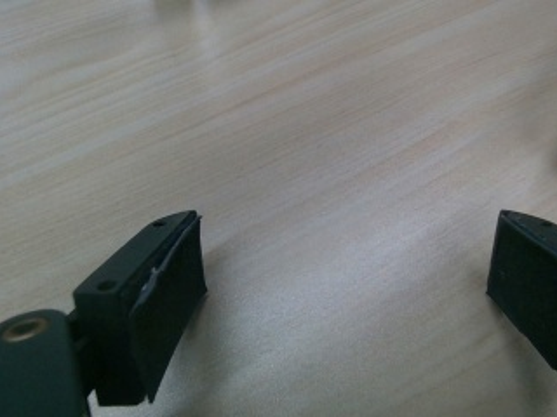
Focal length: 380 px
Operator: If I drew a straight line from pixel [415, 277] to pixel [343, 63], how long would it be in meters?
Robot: Measured in 3D, the distance from pixel [415, 277] to pixel [343, 63] is 0.089 m.
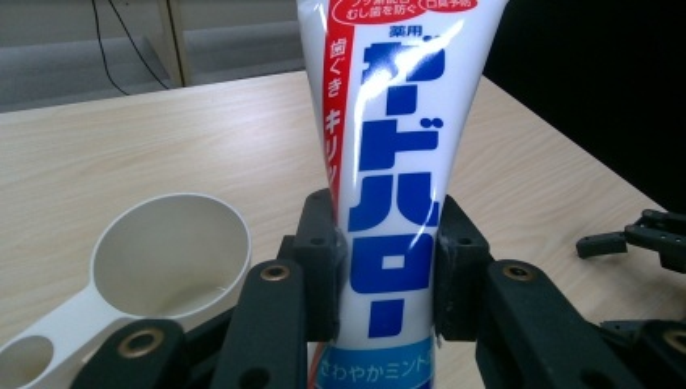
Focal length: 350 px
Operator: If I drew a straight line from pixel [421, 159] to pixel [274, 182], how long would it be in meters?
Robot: Measured in 3D, the distance from pixel [421, 159] to pixel [274, 182] is 0.283 m.
